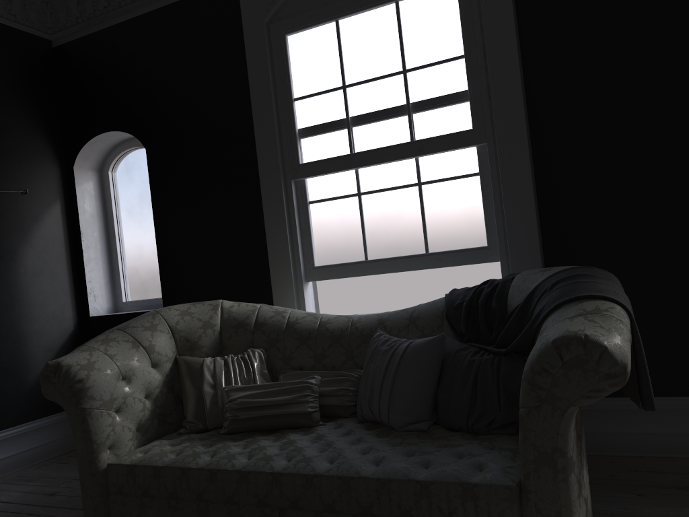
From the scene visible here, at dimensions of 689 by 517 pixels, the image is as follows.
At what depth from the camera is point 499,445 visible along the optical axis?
8.09 feet

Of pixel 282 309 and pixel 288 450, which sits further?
pixel 282 309

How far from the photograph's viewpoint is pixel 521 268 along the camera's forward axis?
351 centimetres

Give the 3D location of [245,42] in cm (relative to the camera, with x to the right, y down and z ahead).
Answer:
(-70, -162, 424)

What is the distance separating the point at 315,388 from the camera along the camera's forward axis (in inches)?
124

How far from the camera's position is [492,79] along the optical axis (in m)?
3.53

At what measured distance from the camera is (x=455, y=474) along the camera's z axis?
2207 millimetres

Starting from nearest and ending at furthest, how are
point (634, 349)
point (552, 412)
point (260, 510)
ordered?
point (552, 412) < point (634, 349) < point (260, 510)

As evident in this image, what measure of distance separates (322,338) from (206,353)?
2.36 feet

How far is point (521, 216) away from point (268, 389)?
1.76m

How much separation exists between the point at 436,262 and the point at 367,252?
0.49 meters

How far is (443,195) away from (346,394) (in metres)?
1.43

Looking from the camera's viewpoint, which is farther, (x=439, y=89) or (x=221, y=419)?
(x=439, y=89)

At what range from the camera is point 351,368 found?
3357 mm

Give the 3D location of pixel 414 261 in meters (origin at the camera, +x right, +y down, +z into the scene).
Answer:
(0.46, -0.06, 3.87)

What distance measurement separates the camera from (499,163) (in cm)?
354

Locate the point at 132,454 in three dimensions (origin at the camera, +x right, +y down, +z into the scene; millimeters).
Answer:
(-1056, 920, 2978)

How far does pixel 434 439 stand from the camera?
2601 mm

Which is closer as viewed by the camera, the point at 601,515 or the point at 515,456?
the point at 515,456

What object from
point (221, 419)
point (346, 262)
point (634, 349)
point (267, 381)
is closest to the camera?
point (634, 349)

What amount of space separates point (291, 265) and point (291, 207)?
41 centimetres

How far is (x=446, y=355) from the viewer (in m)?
2.89

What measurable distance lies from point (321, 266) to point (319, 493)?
1983 millimetres
